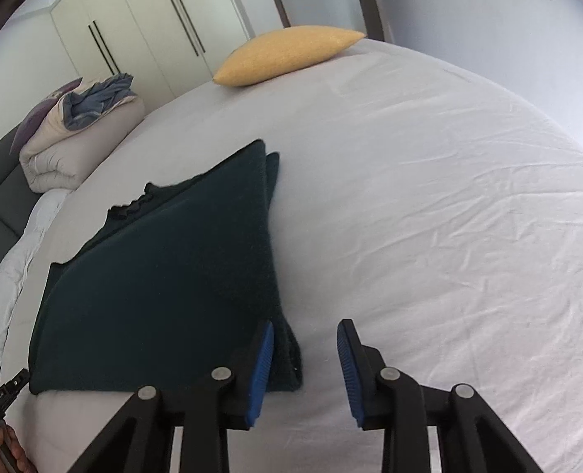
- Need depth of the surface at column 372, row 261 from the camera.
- about 6.2 inches
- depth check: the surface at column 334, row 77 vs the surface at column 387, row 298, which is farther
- the surface at column 334, row 77
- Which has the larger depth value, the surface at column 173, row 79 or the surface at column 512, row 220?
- the surface at column 173, row 79
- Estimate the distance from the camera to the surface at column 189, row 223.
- about 8.7 inches
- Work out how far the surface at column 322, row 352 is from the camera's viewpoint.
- about 5.1 inches
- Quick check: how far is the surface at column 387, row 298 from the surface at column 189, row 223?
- about 7.0 inches
